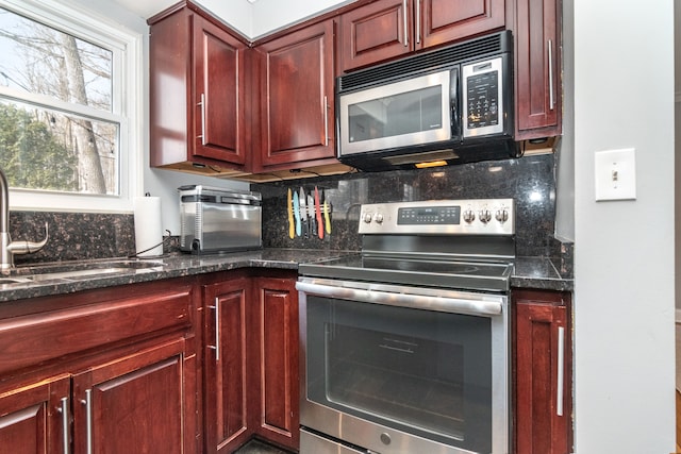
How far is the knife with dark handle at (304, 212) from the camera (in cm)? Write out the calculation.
Edges: (302, 186), (305, 238)
True span ~ 32.8 cm
Span in the image = sqrt((305 - 302)**2 + (238 - 186)**2) = 52 px
Focal length ~ 340 px
Depth = focal length * true span / span in the image = 340 * 32.8 / 52 = 214.5 cm
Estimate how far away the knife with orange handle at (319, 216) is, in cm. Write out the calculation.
Edges: (316, 186), (321, 239)
True span ~ 32.6 cm
Span in the image = sqrt((321 - 316)**2 + (239 - 186)**2) = 53 px
Depth = focal length * true span / span in the image = 340 * 32.6 / 53 = 209.1 cm
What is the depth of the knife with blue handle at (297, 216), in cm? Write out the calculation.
Edges: (295, 191), (298, 236)
True span ~ 28.6 cm
Span in the image = sqrt((298 - 295)**2 + (236 - 191)**2) = 45 px
Depth = focal length * true span / span in the image = 340 * 28.6 / 45 = 216.1 cm
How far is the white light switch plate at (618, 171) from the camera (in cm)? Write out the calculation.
Edges: (615, 149), (615, 200)
True span ~ 13.8 cm
Span in the image = 200 - 149 = 51 px
Depth = focal length * true span / span in the image = 340 * 13.8 / 51 = 92.0 cm
